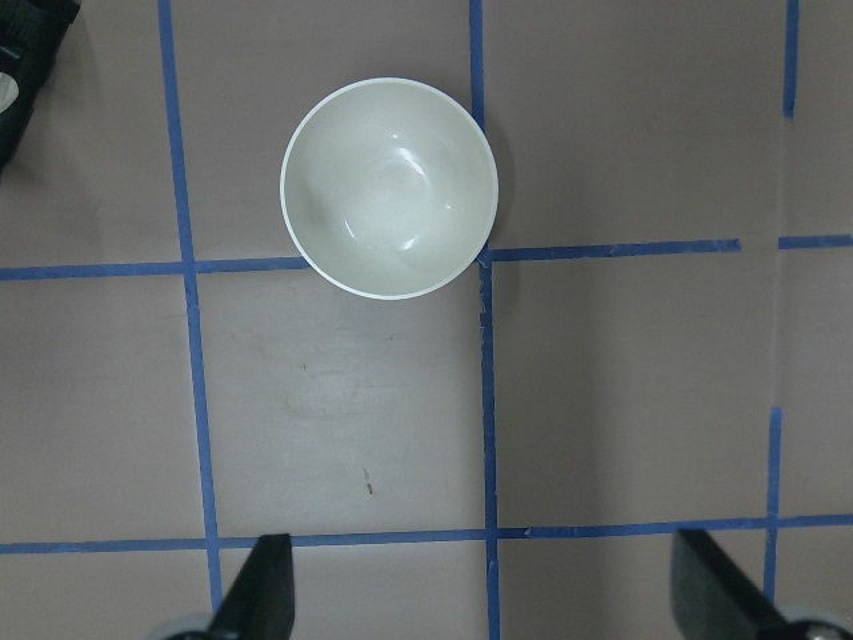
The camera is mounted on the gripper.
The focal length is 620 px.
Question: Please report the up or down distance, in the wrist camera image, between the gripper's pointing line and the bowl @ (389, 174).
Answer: 138 mm up.

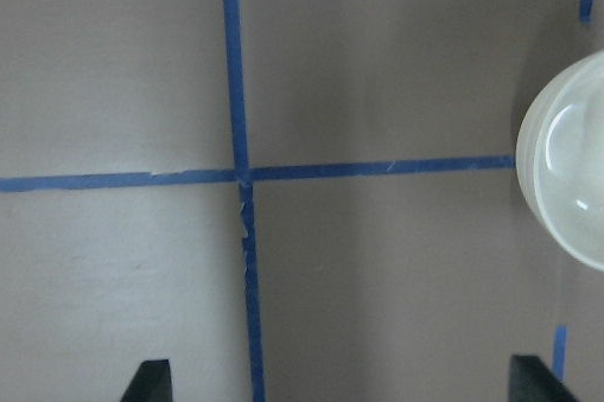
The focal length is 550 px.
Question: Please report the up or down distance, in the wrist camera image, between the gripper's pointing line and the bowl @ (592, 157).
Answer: 41 mm up.

